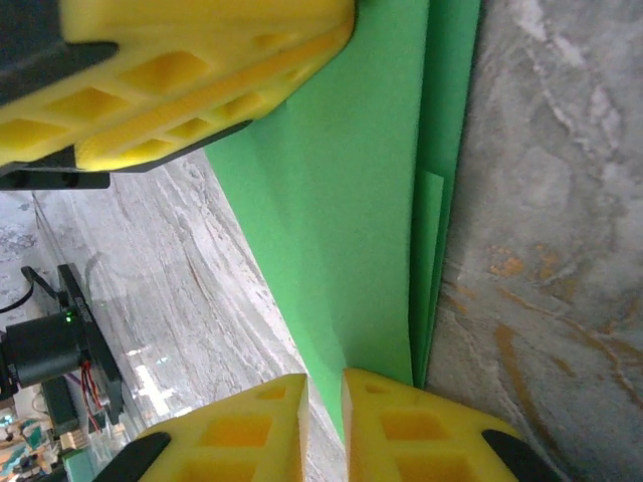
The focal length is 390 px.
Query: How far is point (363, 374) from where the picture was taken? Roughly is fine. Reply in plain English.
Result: The distance between the lens and point (363, 374) is 0.09 metres.
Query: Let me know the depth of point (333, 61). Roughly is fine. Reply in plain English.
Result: Along the camera's viewing axis, point (333, 61) is 0.07 metres out.
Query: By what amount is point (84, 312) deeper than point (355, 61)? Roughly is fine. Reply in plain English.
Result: The difference in camera distance, point (84, 312) minus point (355, 61), is 0.33 metres.
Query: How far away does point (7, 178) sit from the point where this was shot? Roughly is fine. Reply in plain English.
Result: Relative to the camera, point (7, 178) sits at a depth of 0.09 metres.
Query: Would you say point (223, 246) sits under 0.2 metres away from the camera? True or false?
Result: true
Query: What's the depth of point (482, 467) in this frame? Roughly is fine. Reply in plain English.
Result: From the viewpoint of this photo, point (482, 467) is 0.05 metres away.
